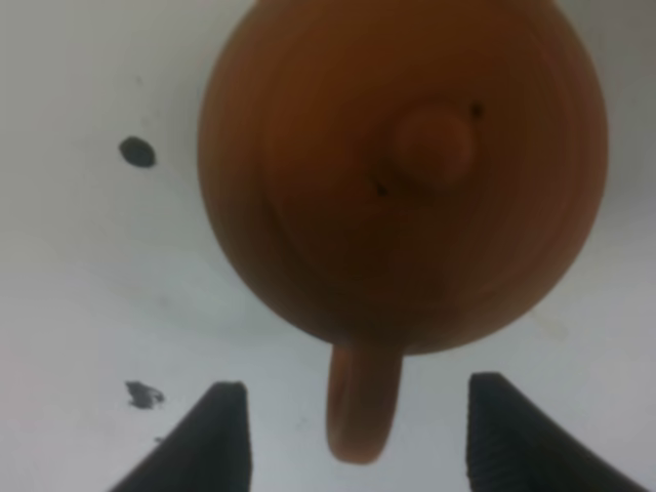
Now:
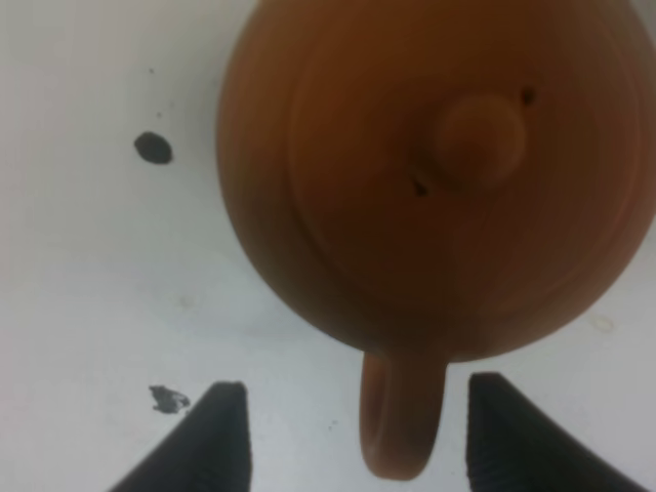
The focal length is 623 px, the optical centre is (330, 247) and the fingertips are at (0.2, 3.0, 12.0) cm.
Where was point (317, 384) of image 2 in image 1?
[290, 381]
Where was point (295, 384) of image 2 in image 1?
[269, 382]
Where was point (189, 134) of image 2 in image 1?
[172, 141]
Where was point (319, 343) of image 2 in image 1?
[293, 342]
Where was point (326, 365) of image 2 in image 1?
[299, 362]
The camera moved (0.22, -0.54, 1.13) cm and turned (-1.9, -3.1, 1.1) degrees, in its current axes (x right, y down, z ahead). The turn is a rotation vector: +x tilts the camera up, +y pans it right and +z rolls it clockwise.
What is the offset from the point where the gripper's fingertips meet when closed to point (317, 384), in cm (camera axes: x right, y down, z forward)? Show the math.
Same point in image 1: (290, 381)
Lens distortion: small
With the camera's turn undone = (290, 381) rotated by (1.9, 3.1, -1.1) degrees = (326, 360)
Shift in y = 360 - 384 = -24 px
Pixels from centre = 360 - 247 = 113 px
Depth = (focal length * move down - pixels from centre * move ahead) / shift = (623 * (-0.54) - 113 * 1.13) / (-24) = (-336.42 - 127.69) / (-24) = -464.11 / (-24) = 19.3 cm
Right of the camera = (x - centre x) * depth / focal length = (317 - 330) * 19.3 / 623 = -0.4 cm
Down from the camera = (y - centre y) * depth / focal length = (384 - 247) * 19.3 / 623 = 4.2 cm
Offset = (right, down, depth) - fingertips = (-0.4, 4.2, 19.3) - (0.2, 3.0, 12.0) = (-0.6, 1.2, 7.3) cm
Between the fingers? no
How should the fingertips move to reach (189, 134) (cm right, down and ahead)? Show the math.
Same point in image 1: (172, 141)
Lens distortion: small
With the camera's turn undone = (172, 141) rotated by (1.9, 3.1, -1.1) degrees = (204, 124)
Shift in x = 204 - 189 = 15 px
Pixels from centre = 204 - 330 = -126 px
Depth = (focal length * move right - pixels from centre * move ahead) / shift = (623 * 0.22 - (-126) * 1.13) / 15 = (137.06 - (-142.38)) / 15 = 279.44 / 15 = 18.6 cm
Right of the camera = (x - centre x) * depth / focal length = (189 - 330) * 18.6 / 623 = -4.2 cm
Down from the camera = (y - centre y) * depth / focal length = (134 - 247) * 18.6 / 623 = -3.4 cm
Offset = (right, down, depth) - fingertips = (-4.2, -3.4, 18.6) - (0.2, 3.0, 12.0) = (-4.4, -6.4, 6.6) cm
Between the fingers? no
